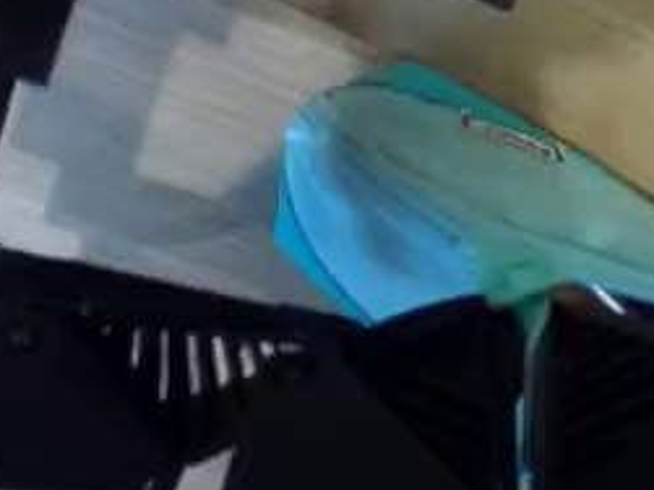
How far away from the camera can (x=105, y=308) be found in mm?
207

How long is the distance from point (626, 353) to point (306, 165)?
0.117 metres

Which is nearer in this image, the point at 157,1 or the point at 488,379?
the point at 488,379

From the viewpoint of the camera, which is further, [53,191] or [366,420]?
[53,191]

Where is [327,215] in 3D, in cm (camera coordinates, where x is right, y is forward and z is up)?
(0.1, 25.7, 0.8)

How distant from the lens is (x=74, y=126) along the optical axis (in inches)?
12.83

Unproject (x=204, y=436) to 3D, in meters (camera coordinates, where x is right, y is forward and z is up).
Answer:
(-0.026, 0.223, -0.043)

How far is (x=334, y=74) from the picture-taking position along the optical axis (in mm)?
318

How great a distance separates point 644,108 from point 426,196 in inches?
5.18

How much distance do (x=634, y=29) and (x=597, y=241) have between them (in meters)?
0.125

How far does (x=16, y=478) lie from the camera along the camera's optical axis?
8.09 inches

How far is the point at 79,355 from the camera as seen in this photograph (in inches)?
7.87

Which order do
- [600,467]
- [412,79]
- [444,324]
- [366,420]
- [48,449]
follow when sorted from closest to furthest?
[600,467], [366,420], [444,324], [48,449], [412,79]

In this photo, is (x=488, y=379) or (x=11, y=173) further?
(x=11, y=173)

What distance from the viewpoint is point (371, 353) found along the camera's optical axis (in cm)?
17.4

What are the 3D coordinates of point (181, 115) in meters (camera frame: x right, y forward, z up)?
(-0.046, 0.323, 0.042)

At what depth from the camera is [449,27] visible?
12.33 inches

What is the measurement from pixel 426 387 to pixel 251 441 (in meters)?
0.032

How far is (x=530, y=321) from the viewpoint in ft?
0.611

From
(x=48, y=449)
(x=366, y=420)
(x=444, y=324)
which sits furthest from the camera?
(x=48, y=449)

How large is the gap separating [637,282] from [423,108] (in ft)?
0.278

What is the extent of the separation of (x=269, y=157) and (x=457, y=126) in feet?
0.293

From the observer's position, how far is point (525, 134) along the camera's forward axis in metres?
0.269
